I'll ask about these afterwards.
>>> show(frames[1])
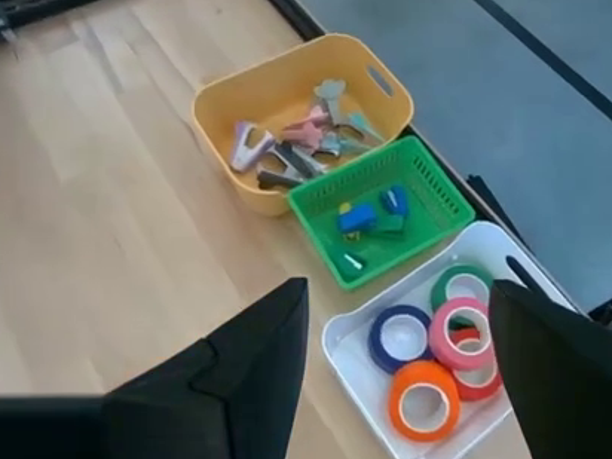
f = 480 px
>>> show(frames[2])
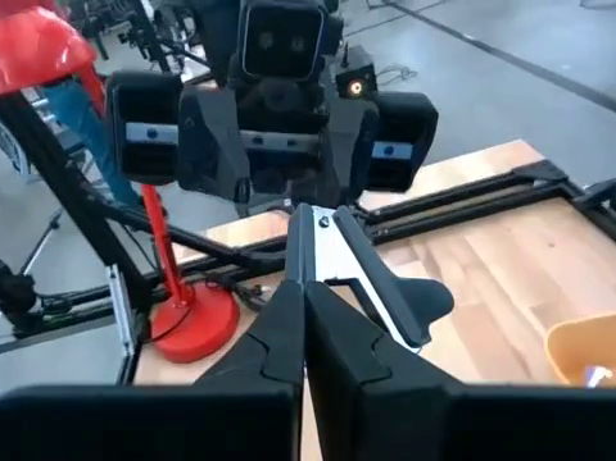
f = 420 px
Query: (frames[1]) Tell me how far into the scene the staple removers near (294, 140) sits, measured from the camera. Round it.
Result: 21 in
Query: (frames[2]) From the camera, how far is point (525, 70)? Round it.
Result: 117 in
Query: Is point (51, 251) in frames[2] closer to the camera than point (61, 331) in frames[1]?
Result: no
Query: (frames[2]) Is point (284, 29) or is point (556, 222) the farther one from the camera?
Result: point (556, 222)
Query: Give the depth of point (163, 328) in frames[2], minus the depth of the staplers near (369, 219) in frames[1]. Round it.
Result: 7 in
